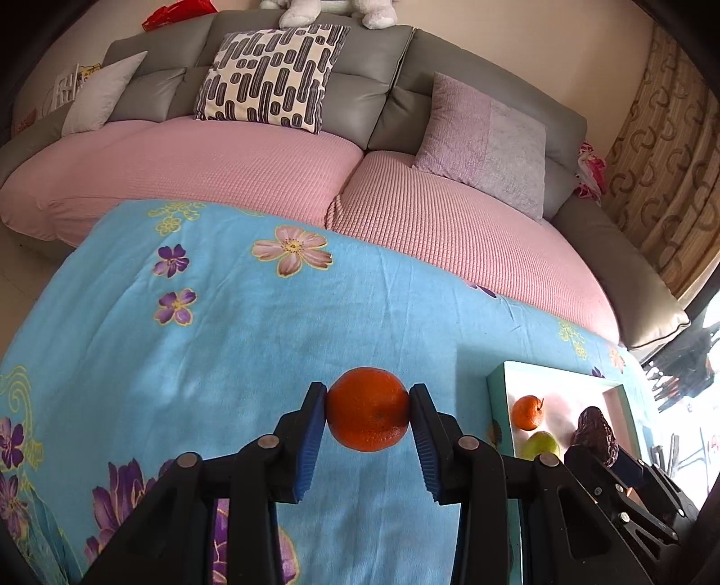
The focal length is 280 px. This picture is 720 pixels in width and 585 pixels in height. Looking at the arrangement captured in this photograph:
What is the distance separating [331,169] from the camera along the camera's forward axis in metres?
0.507

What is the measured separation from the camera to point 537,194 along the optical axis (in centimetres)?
58.8

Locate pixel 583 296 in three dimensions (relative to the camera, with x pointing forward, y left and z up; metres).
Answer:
(0.451, -0.463, 0.044)

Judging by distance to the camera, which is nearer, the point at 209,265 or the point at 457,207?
the point at 209,265

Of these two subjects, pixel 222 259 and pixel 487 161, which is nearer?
pixel 222 259

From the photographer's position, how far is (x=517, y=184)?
573 mm

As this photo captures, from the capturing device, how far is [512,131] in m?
0.545

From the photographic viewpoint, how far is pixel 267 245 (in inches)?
10.78

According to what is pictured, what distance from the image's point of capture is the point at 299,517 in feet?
0.452

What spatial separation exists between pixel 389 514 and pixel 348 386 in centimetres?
12.0

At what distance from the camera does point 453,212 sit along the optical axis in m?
0.464

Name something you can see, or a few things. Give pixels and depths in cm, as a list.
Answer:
- blue flowered cloth [234, 360]: 19.2 cm
- pink-covered sofa [252, 175]: 37.3 cm
- orange [367, 409]: 10.2 cm

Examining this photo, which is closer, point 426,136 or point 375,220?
point 375,220

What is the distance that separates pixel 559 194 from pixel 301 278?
963mm

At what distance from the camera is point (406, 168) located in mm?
579

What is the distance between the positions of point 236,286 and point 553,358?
0.382 m

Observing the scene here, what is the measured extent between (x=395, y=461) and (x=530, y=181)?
73.8 centimetres

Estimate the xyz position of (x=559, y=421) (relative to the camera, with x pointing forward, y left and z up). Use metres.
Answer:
(0.240, -0.220, -0.118)
